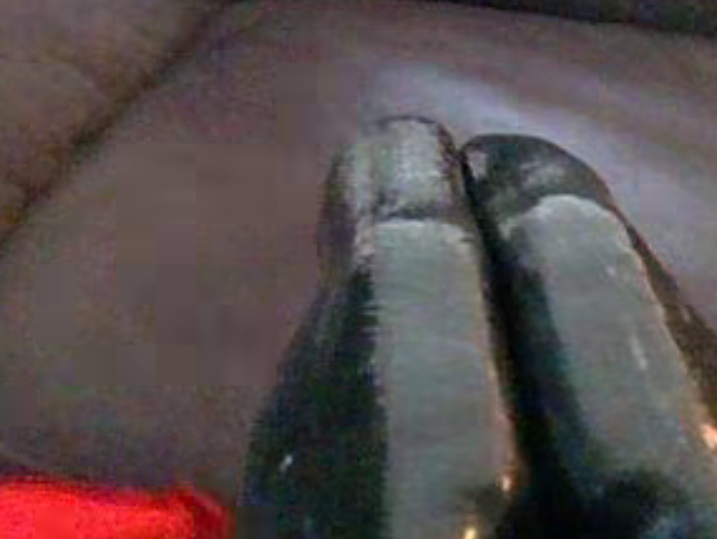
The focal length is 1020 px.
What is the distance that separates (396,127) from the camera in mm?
85

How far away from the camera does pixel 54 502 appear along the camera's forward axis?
0.395 m

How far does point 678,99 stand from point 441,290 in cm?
65.7

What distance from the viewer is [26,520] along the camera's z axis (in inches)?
15.10

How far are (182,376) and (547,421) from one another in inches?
16.46

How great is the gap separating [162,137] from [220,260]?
4.65 inches

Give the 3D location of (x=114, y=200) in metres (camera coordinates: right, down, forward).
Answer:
(-0.130, -0.038, 0.540)

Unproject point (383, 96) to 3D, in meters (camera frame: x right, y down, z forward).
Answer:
(0.016, -0.109, 0.627)

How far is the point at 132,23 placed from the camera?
0.653m

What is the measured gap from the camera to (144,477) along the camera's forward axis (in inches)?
17.75

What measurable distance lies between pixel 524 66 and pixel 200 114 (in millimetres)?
233

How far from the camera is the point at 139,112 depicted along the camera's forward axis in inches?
24.14

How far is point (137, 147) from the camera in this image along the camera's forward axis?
578 mm

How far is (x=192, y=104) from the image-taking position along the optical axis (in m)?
0.619

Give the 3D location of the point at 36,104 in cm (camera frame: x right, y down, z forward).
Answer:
(-17.5, -9.0, 54.3)

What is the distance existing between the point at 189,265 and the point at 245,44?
26.2 centimetres

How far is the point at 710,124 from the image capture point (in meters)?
0.640

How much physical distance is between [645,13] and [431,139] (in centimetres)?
78.2
